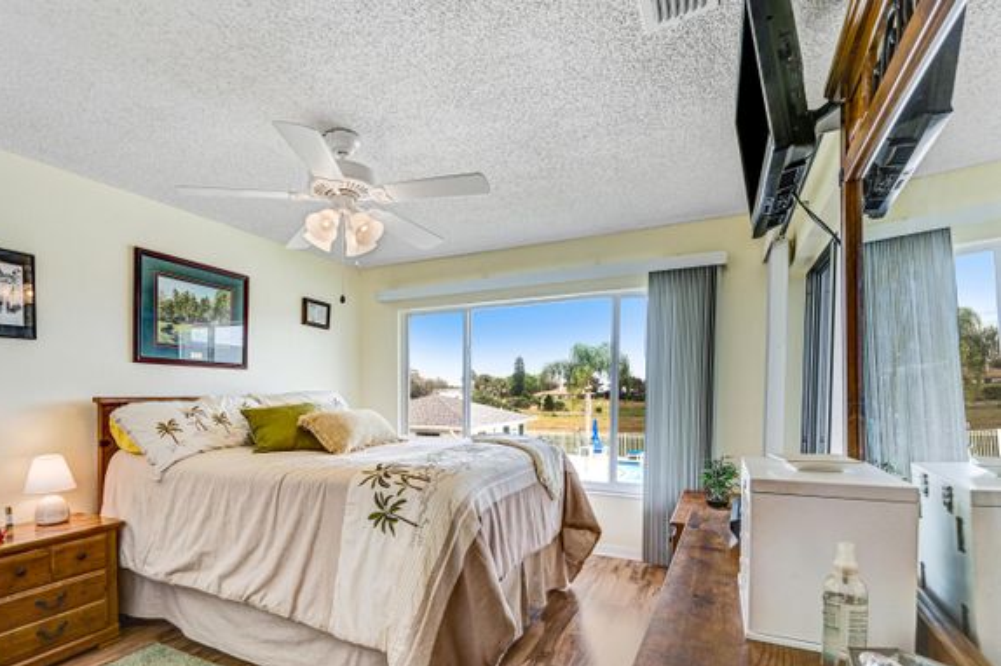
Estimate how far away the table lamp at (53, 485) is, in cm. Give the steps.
Endpoints: (50, 453), (50, 526)
True span ≈ 34.5 cm
Apparent span = 526 − 453 = 73 px
Focal length ≈ 530 px
Depth = focal length × true span / apparent span = 530 × 34.5 / 73 = 250.5 cm
